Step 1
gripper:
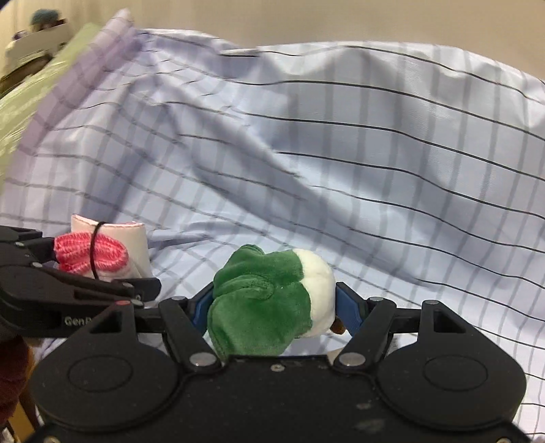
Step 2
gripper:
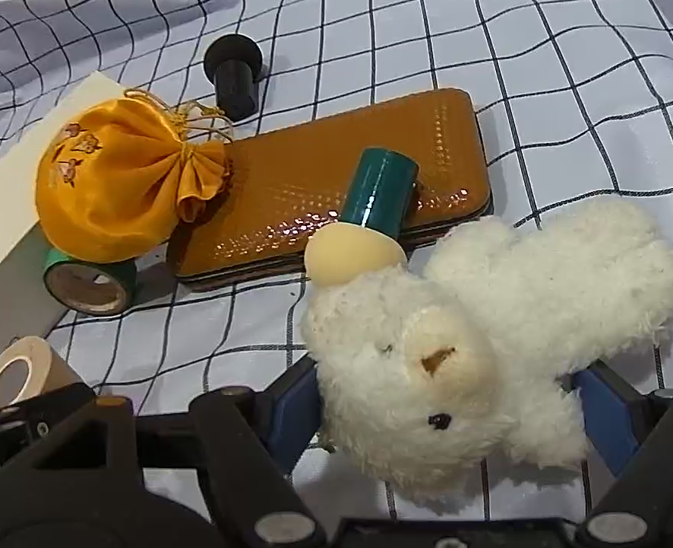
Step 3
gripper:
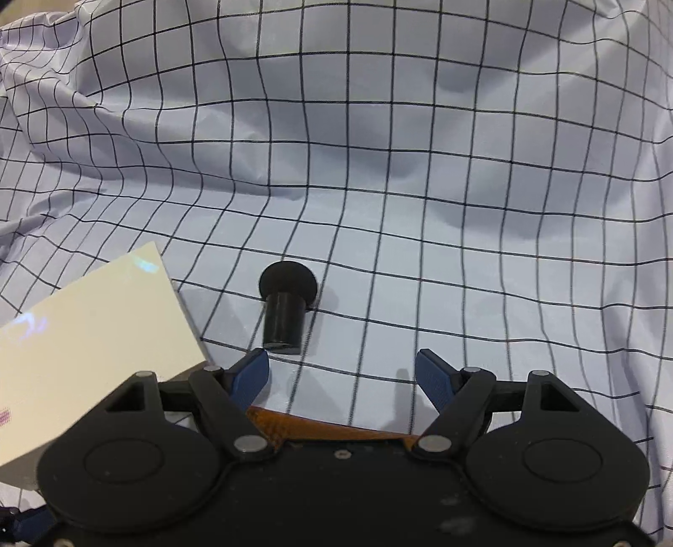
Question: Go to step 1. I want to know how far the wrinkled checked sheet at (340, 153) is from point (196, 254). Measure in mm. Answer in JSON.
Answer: {"result_mm": 206}

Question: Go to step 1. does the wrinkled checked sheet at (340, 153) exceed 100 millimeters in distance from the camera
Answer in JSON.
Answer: {"result": true}

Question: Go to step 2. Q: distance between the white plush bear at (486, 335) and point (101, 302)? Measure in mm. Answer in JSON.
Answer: {"result_mm": 219}

